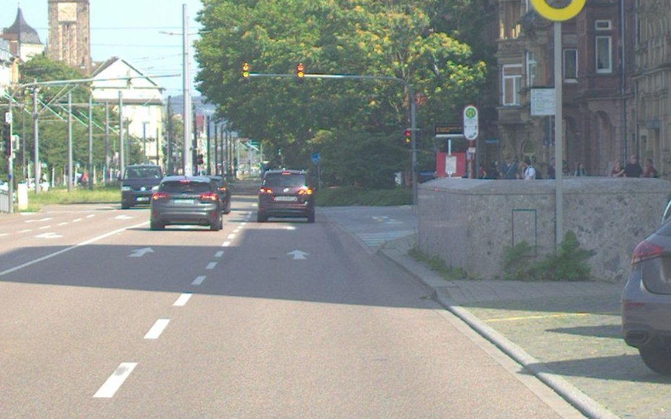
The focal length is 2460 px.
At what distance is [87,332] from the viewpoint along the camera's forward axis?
22.5m

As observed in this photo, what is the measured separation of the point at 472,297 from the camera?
95.0 feet

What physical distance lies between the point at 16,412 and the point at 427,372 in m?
4.06

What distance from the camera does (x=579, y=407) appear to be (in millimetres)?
15666

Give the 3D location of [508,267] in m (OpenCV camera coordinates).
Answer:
(2.30, 0.77, 32.62)

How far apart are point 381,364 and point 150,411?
4122 millimetres

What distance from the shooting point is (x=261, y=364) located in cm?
1914

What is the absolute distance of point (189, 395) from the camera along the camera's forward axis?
16.4 meters

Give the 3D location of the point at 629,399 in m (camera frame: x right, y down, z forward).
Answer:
(1.89, 1.22, 15.77)

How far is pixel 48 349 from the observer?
2030cm

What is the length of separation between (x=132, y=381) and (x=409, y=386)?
195cm

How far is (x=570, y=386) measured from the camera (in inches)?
678

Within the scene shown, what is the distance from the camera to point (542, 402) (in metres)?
16.0

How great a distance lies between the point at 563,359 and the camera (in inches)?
763

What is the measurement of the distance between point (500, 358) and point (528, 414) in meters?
4.75

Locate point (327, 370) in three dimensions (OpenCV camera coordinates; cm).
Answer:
(-6, 120, 1844)

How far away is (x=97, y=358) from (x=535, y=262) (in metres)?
13.7
